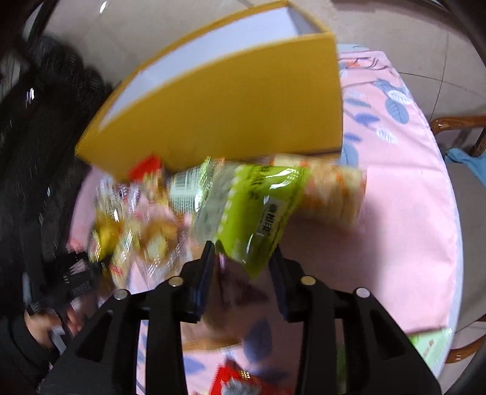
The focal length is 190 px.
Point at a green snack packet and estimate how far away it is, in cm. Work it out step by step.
Location: (248, 206)
Edge pixels: (223, 252), (268, 166)
Apparent size = sqrt((268 - 223)^2 + (252 - 166)^2) = 97 px
Actual size: about 6.4 cm
Depth = focal length * actual size / apparent size = 190 * 6.4 / 97 = 12.5 cm
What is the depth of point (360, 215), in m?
0.130
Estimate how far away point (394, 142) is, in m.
0.136
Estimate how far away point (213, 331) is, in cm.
12.4
